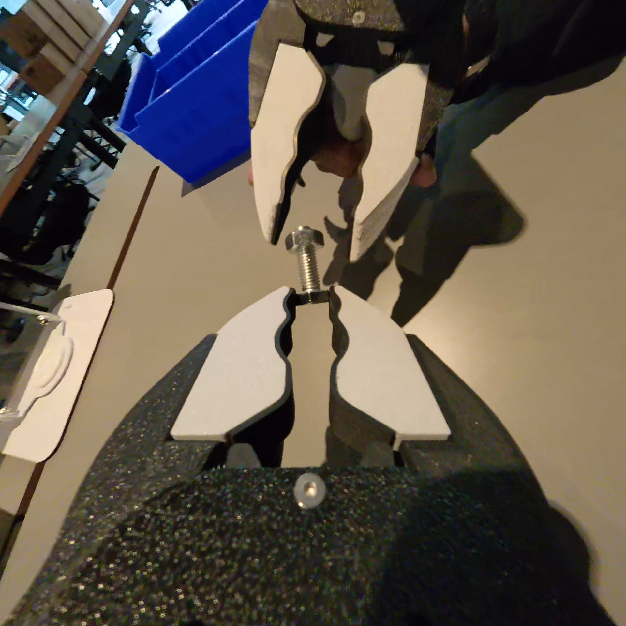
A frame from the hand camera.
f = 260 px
depth from camera for the silver six-sided nut at 304,239
Measure in cm.
Answer:
12.2cm
In this photo, does the shiny silver threaded bolt at 306,267 lie less than 6.9cm from the point the shot was taken from?
Answer:
No
Tell me the distance from the viewpoint to the smooth tan table at 508,338. Measure in cm.
Answer:
16.5cm
Pixel 600,246 — depth? Measure in cm.
Answer:
16.2cm
How far is the smooth tan table at 508,338 to the silver six-sided nut at 304,239? Measure in cm.
Answer:
14.3cm
Estimate, in the real 3D scene, the distance from the shiny silver threaded bolt at 306,267 to pixel 510,468. Measure in cm.
Answer:
9.9cm
For pixel 285,63 and pixel 510,468, how much farther from the camera is the first? Measure in cm.
Answer:
6.8cm
